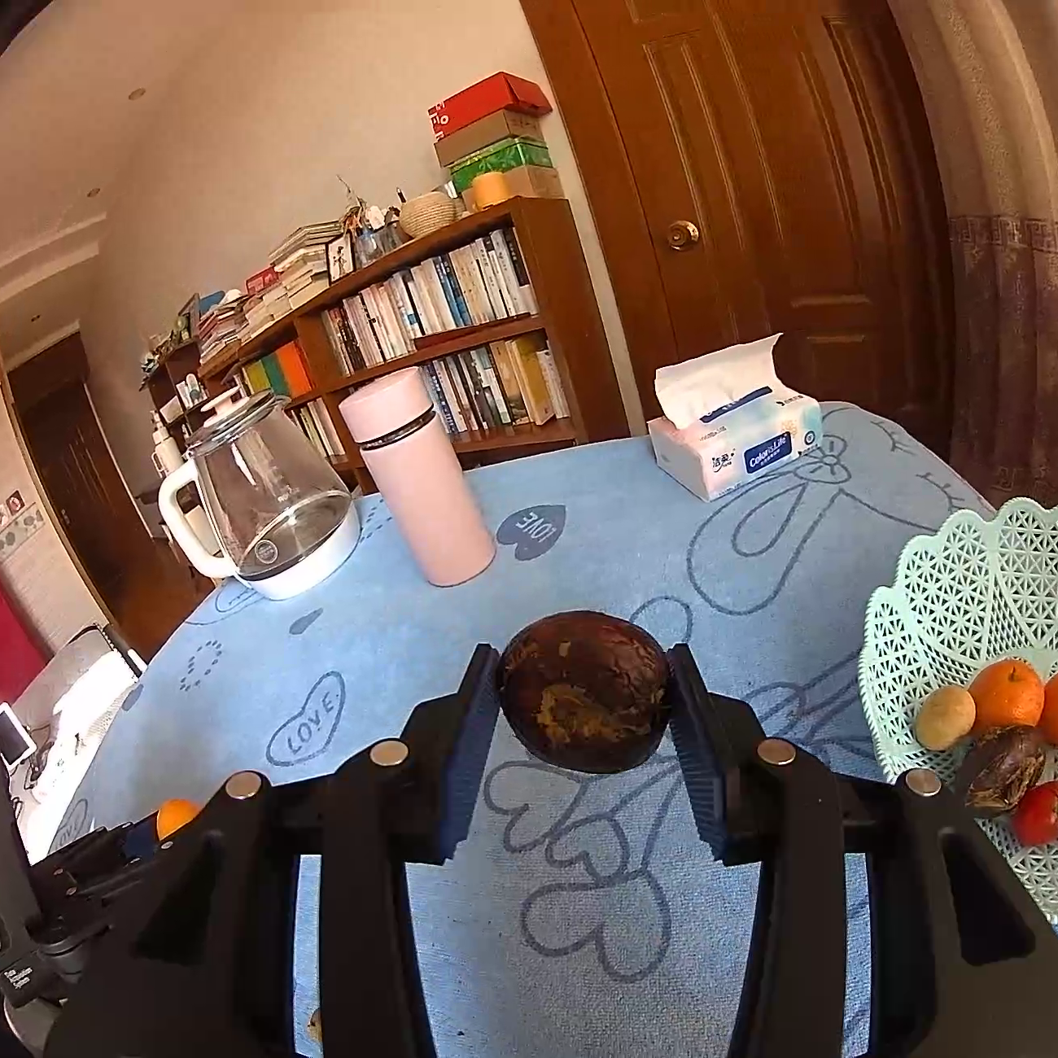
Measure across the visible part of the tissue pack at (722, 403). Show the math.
True span ≈ 10.4 cm
Opposite edges: (699, 356), (759, 475)
Span in pixels = √((759 - 699)² + (475 - 356)²) = 133 px
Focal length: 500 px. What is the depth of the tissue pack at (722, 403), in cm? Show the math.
Depth = focal length · true span / span in pixels = 500 · 10.4 / 133 = 39.1 cm
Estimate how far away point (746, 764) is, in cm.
7.4
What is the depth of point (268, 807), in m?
0.061
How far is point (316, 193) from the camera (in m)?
1.121
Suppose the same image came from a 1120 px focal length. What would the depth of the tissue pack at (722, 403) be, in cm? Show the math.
Depth = focal length · true span / span in pixels = 1120 · 10.4 / 133 = 87.6 cm
